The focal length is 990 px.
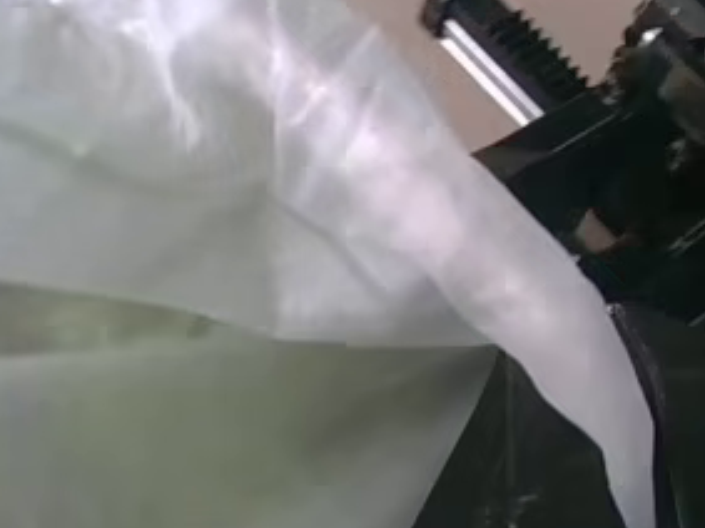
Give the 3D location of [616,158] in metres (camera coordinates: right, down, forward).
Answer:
(0.035, -0.014, 0.126)

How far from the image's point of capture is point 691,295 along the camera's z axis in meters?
0.122

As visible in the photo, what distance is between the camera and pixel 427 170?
7.0 centimetres

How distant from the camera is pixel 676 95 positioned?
0.125 metres

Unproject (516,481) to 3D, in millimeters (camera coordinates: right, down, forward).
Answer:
(11, 15, 65)

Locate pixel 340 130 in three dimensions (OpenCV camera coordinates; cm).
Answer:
(-0.1, -1.0, 7.3)

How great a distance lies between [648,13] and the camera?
0.408 ft

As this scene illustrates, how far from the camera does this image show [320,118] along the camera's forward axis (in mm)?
75

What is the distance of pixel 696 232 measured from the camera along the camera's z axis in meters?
0.122

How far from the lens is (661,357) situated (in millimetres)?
70

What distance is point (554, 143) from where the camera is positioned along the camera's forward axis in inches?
4.74

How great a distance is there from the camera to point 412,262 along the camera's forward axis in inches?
2.89
